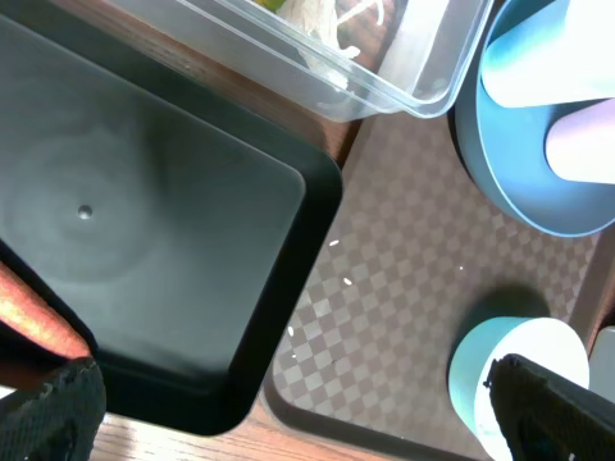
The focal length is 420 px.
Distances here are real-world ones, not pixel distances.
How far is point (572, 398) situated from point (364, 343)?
25.8 centimetres

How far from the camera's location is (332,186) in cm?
27.5

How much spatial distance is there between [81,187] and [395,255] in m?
0.225

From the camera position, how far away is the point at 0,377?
0.695ft

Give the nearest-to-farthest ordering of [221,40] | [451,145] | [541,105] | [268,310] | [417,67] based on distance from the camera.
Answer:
[221,40] < [417,67] < [268,310] < [451,145] < [541,105]

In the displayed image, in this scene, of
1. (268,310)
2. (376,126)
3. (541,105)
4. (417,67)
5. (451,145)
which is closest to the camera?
(417,67)

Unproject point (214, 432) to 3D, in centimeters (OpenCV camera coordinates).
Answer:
(-5.6, 12.1, 24.6)

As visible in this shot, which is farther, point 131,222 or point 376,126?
point 376,126

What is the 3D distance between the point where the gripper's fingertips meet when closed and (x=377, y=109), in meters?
0.183

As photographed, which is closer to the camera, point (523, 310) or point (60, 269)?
point (60, 269)

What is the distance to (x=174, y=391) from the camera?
269 mm

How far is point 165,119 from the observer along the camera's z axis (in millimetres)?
259

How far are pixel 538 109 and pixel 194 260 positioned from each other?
1.047 ft

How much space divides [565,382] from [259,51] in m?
0.207

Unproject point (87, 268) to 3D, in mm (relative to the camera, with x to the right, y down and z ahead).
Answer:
(-134, 23, 249)

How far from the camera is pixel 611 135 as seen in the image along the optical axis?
0.309m

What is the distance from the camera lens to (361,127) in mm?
304

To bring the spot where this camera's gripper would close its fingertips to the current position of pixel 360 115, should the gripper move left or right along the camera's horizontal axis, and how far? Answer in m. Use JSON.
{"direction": "right", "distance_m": 0.039}

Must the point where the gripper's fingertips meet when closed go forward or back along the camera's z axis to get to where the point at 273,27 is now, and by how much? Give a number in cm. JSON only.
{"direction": "forward", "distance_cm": 8.9}

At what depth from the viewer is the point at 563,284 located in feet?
1.306

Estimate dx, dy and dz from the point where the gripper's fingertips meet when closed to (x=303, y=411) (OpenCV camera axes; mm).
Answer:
(1, 100, 212)

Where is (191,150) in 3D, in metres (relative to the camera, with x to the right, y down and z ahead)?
(-0.075, -0.052, 0.266)

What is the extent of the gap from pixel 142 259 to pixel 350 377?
177mm

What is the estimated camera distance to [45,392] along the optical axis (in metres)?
0.073

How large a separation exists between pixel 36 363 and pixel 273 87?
22.2cm

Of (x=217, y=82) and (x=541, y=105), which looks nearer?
(x=217, y=82)

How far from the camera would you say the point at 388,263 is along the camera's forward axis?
12.82 inches
